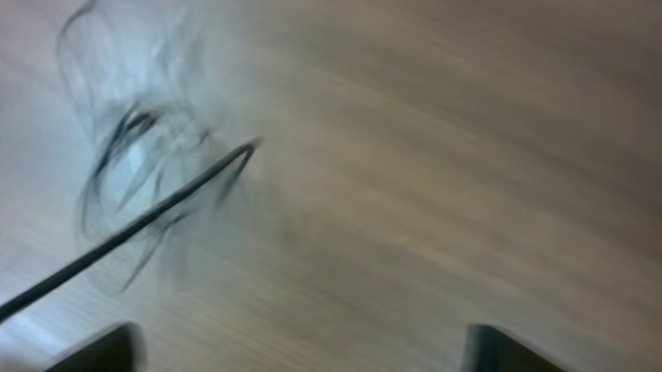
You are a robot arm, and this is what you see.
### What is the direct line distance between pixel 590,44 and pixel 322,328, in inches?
Approx. 16.6 inches.

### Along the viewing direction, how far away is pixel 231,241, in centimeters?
Approx. 40.2 centimeters.

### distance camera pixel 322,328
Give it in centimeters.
Approx. 38.7 centimeters.

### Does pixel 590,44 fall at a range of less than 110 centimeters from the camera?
Yes.

